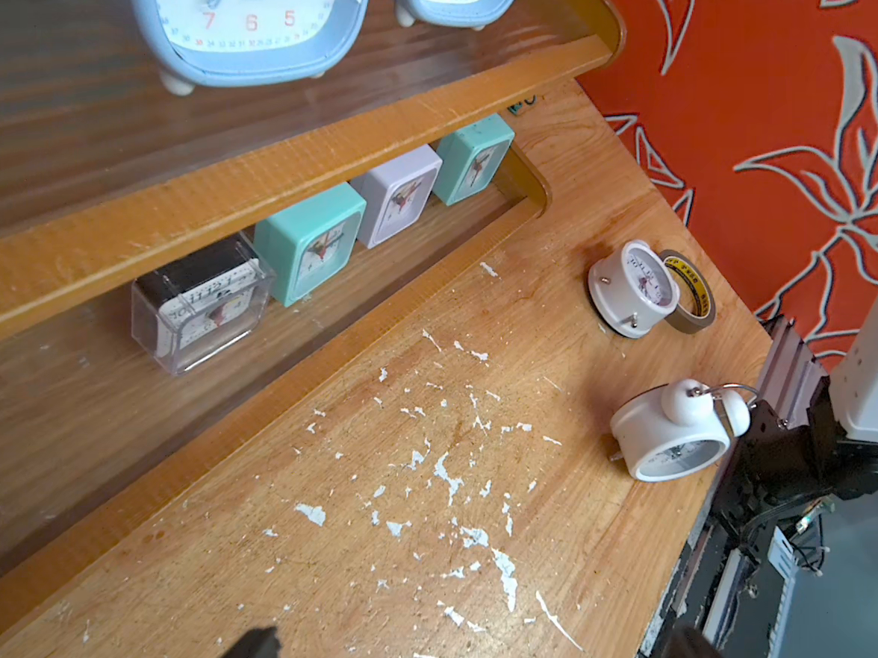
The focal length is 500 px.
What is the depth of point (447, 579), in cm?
32.1
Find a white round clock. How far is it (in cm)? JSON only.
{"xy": [629, 279], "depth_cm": 48.1}
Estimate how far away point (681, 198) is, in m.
0.775
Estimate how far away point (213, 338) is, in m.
0.262
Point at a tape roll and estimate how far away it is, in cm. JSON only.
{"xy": [689, 319], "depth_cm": 56.9}
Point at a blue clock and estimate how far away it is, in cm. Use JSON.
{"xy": [241, 5], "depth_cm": 17.4}
